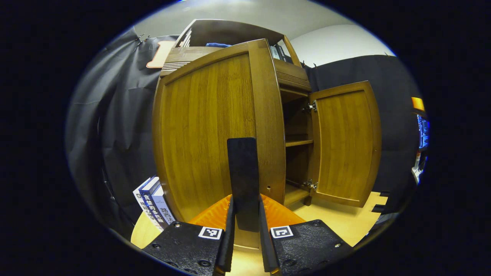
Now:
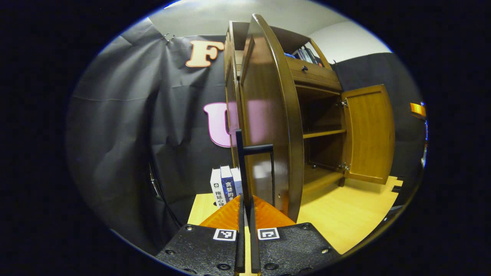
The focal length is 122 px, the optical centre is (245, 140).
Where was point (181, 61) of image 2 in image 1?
[144, 62]
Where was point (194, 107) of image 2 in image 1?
[145, 110]
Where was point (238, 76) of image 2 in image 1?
[164, 75]
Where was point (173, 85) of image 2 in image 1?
[129, 87]
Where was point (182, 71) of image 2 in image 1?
[142, 73]
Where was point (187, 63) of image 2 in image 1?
[147, 65]
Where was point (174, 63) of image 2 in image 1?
[137, 64]
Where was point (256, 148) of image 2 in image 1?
moved
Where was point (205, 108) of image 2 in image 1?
hidden
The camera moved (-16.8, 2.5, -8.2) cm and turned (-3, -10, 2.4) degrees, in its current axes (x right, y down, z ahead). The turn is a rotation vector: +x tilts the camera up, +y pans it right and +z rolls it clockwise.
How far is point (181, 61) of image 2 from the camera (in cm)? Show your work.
Match in image 1: (144, 62)
Lens distortion: too large to triangulate
Estimated depth ≈ 55.3 cm
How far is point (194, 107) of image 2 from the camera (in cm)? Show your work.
Match in image 1: (145, 110)
Lens distortion: too large to triangulate
Estimated depth ≈ 63.2 cm
